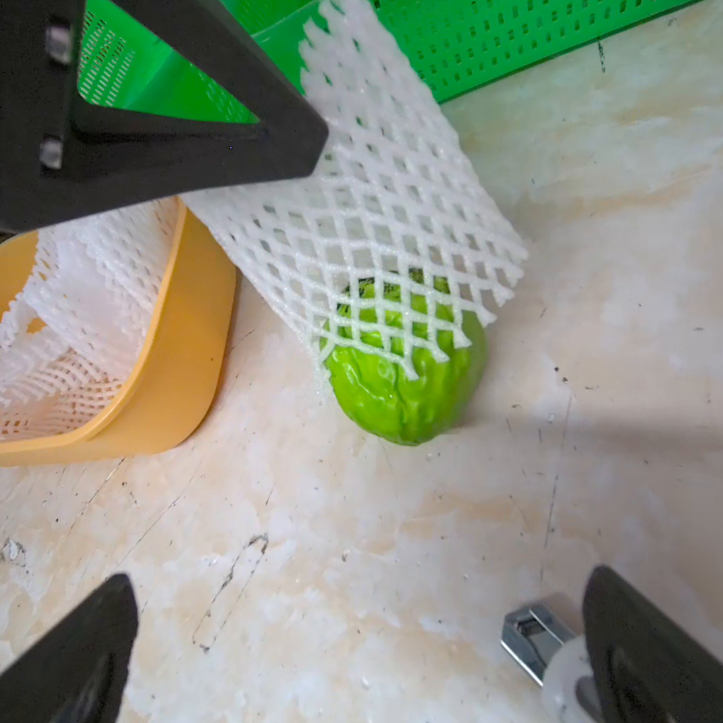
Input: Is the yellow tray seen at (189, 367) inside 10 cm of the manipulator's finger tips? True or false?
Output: False.
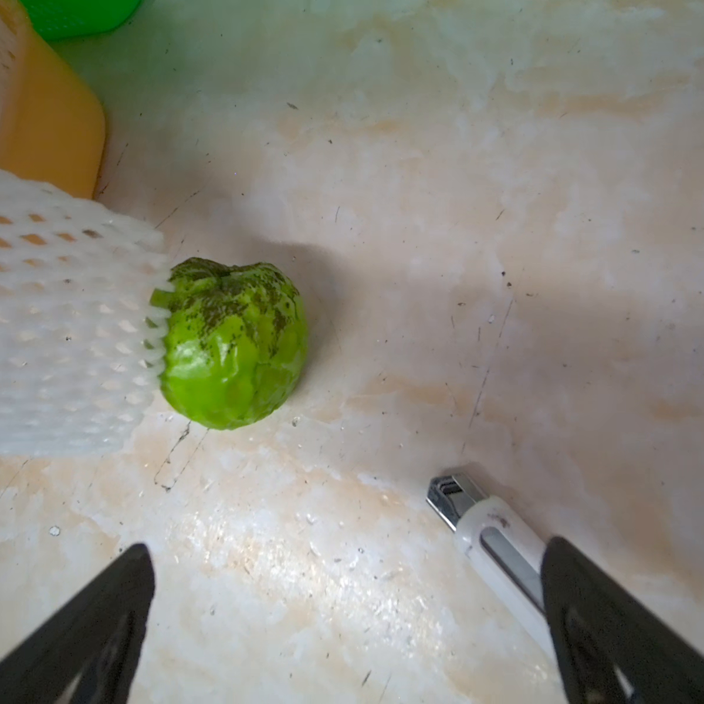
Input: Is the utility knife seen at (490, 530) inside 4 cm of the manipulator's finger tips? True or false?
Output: False.
